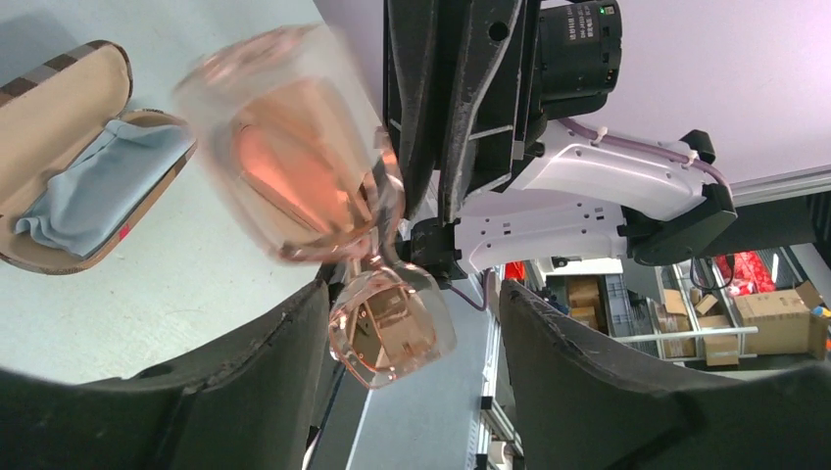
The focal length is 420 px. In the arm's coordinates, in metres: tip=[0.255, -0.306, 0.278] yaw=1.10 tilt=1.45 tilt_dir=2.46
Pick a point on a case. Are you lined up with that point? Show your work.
Case: pixel (68, 97)
Where the gripper would land, going straight down: (48, 355)
Error right in the picture ≈ -0.055 m (as if seen from straight overhead; perspective puts the point's pixel right of the landing spot)
Error up in the picture ≈ 0.154 m
Picture right, in the arm's axes = (cos(yaw), sin(yaw)) = (cos(1.10), sin(1.10)) = (0.454, 0.891)
Picture up, in the arm's axes = (-sin(yaw), cos(yaw)) = (-0.891, 0.454)
Move = error right × picture right + error up × picture up = -0.055 × (0.454, 0.891) + 0.154 × (-0.891, 0.454) = (-0.162, 0.021) m
Goal = tip + move = (0.255, -0.306) + (-0.162, 0.021) = (0.093, -0.285) m
Distance to move = √((-0.162)² + 0.021²) = 0.163 m
Lined up (within 0.02 m)? 0.163 ≥ 0.02, so no
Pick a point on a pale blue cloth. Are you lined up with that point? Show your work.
Pale blue cloth: pixel (84, 205)
Where the gripper would land, going straight down: (48, 355)
Error right in the picture ≈ -0.021 m (as if seen from straight overhead; perspective puts the point's pixel right of the landing spot)
Error up in the picture ≈ 0.092 m
Picture right, in the arm's axes = (cos(yaw), sin(yaw)) = (cos(1.10), sin(1.10)) = (0.454, 0.891)
Picture up, in the arm's axes = (-sin(yaw), cos(yaw)) = (-0.891, 0.454)
Move = error right × picture right + error up × picture up = -0.021 × (0.454, 0.891) + 0.092 × (-0.891, 0.454) = (-0.092, 0.023) m
Goal = tip + move = (0.255, -0.306) + (-0.092, 0.023) = (0.163, -0.283) m
Distance to move = √((-0.092)² + 0.023²) = 0.095 m
Lined up (within 0.02 m)? 0.095 ≥ 0.02, so no
